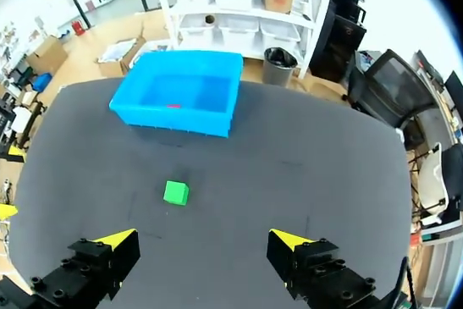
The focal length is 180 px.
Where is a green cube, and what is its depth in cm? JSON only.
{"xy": [176, 191], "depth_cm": 25.8}
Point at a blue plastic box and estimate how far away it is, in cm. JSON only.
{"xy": [174, 90], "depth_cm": 36.0}
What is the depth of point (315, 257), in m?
0.072
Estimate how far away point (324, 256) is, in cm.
7.2
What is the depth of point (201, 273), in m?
0.242
